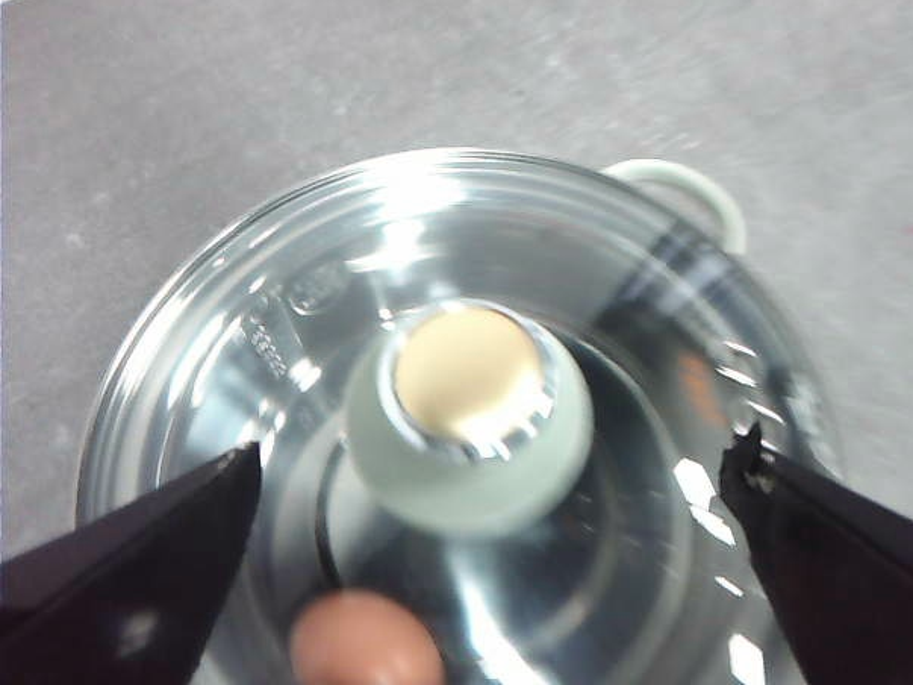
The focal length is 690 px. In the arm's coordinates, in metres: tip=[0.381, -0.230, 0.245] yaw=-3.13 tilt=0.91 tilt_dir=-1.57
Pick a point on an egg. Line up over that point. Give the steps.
Egg: at (365, 644)
Going straight down, the gripper lands at: (488, 614)
Offset right in the picture ≈ -0.044 m
Offset up in the picture ≈ -0.016 m
Picture right, in the arm's axes = (cos(yaw), sin(yaw)) = (cos(-3.13), sin(-3.13)) = (-1.000, -0.012)
Picture up, in the arm's axes = (-sin(yaw), cos(yaw)) = (0.012, -1.000)
Move = offset right × picture right + offset up × picture up = -0.044 × (-1.000, -0.012) + (-0.016) × (0.012, -1.000) = (0.044, 0.017) m
New position = tip + move = (0.381, -0.230) + (0.044, 0.017) = (0.425, -0.213) m
Length of the move = √(0.044² + 0.017²) = 0.047 m
Lined up before moving (within 0.02 m)? 0.047 ≥ 0.02, so no
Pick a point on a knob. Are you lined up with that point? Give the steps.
Knob: at (467, 429)
Going straight down, the gripper lands at: (488, 614)
Offset right in the picture ≈ -0.007 m
Offset up in the picture ≈ 0.023 m
Picture right, in the arm's axes = (cos(yaw), sin(yaw)) = (cos(-3.13), sin(-3.13)) = (-1.000, -0.012)
Picture up, in the arm's axes = (-sin(yaw), cos(yaw)) = (0.012, -1.000)
Move = offset right × picture right + offset up × picture up = -0.007 × (-1.000, -0.012) + 0.023 × (0.012, -1.000) = (0.007, -0.023) m
New position = tip + move = (0.381, -0.230) + (0.007, -0.023) = (0.388, -0.253) m
Length of the move = √(0.007² + (-0.023)²) = 0.024 m
Lined up (within 0.02 m)? 0.024 ≥ 0.02, so no
